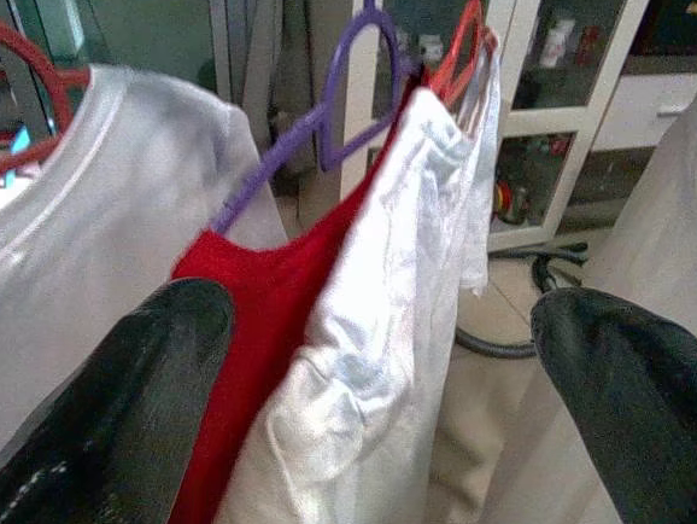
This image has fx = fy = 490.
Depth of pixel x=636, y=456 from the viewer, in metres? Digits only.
0.071
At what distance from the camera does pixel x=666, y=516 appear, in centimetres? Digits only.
6.5
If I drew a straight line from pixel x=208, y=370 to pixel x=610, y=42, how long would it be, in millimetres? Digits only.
1324
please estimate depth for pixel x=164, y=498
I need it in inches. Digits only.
2.8
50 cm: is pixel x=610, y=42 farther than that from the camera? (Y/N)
Y
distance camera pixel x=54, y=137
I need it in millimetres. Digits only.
236
